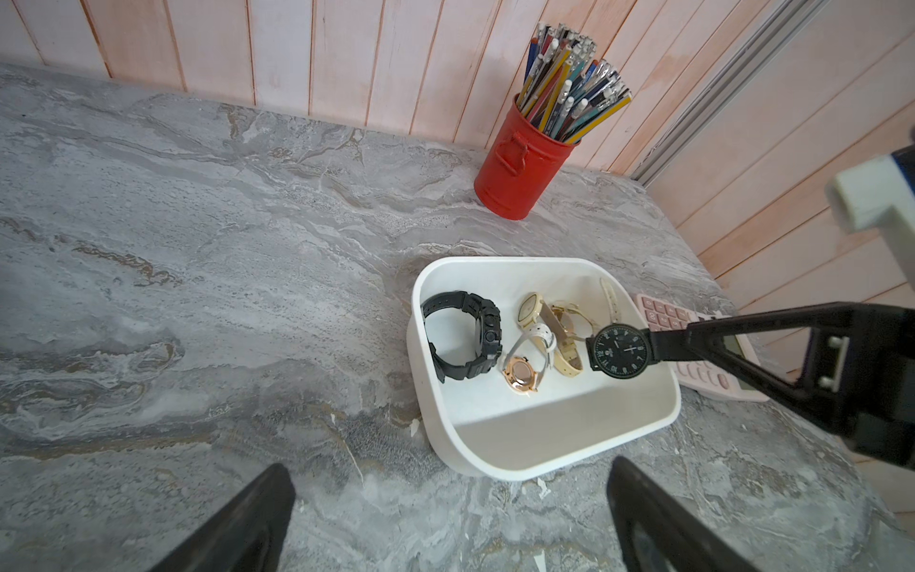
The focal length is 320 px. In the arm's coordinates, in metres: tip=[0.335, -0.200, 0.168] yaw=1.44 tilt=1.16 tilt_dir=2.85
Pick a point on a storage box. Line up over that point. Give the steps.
Storage box: pixel (545, 461)
Spot straight below the gripper: (367, 522)
Error right in the picture ≈ 0.096 m
Error up in the picture ≈ 0.027 m
Picture right, in the arm's axes = (cos(yaw), sin(yaw)) = (cos(1.44), sin(1.44)) = (0.130, 0.991)
Picture up, in the arm's axes = (-sin(yaw), cos(yaw)) = (-0.991, 0.130)
Move = error right × picture right + error up × picture up = 0.096 × (0.130, 0.991) + 0.027 × (-0.991, 0.130) = (-0.014, 0.099) m
Goal = tip + move = (0.335, -0.200) + (-0.014, 0.099) = (0.321, -0.101) m
Distance to move = √((-0.014)² + 0.099²) = 0.100 m
Lined up before moving (within 0.02 m)? 0.100 ≥ 0.02, so no
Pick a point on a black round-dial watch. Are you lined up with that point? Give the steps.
Black round-dial watch: pixel (618, 352)
Spot straight below the gripper: (367, 522)
Error right in the picture ≈ 0.157 m
Error up in the picture ≈ 0.096 m
Picture right, in the arm's axes = (cos(yaw), sin(yaw)) = (cos(1.44), sin(1.44)) = (0.130, 0.991)
Picture up, in the arm's axes = (-sin(yaw), cos(yaw)) = (-0.991, 0.130)
Move = error right × picture right + error up × picture up = 0.157 × (0.130, 0.991) + 0.096 × (-0.991, 0.130) = (-0.075, 0.168) m
Goal = tip + move = (0.335, -0.200) + (-0.075, 0.168) = (0.260, -0.032) m
Distance to move = √((-0.075)² + 0.168²) = 0.184 m
Lined up (within 0.02 m)? 0.184 ≥ 0.02, so no
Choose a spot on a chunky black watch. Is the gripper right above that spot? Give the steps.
Chunky black watch: pixel (489, 334)
Spot straight below the gripper: (367, 522)
Error right in the picture ≈ 0.071 m
Error up in the picture ≈ 0.116 m
Picture right, in the arm's axes = (cos(yaw), sin(yaw)) = (cos(1.44), sin(1.44)) = (0.130, 0.991)
Picture up, in the arm's axes = (-sin(yaw), cos(yaw)) = (-0.991, 0.130)
Move = error right × picture right + error up × picture up = 0.071 × (0.130, 0.991) + 0.116 × (-0.991, 0.130) = (-0.106, 0.085) m
Goal = tip + move = (0.335, -0.200) + (-0.106, 0.085) = (0.229, -0.115) m
Distance to move = √((-0.106)² + 0.085²) = 0.136 m
Lined up (within 0.02 m)? 0.136 ≥ 0.02, so no
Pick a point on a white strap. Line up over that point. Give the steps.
White strap: pixel (519, 372)
Spot straight below the gripper: (367, 522)
Error right in the picture ≈ 0.122 m
Error up in the picture ≈ 0.112 m
Picture right, in the arm's axes = (cos(yaw), sin(yaw)) = (cos(1.44), sin(1.44)) = (0.130, 0.991)
Picture up, in the arm's axes = (-sin(yaw), cos(yaw)) = (-0.991, 0.130)
Move = error right × picture right + error up × picture up = 0.122 × (0.130, 0.991) + 0.112 × (-0.991, 0.130) = (-0.095, 0.135) m
Goal = tip + move = (0.335, -0.200) + (-0.095, 0.135) = (0.240, -0.065) m
Distance to move = √((-0.095)² + 0.135²) = 0.165 m
Lined up before moving (within 0.02 m)? 0.165 ≥ 0.02, so no
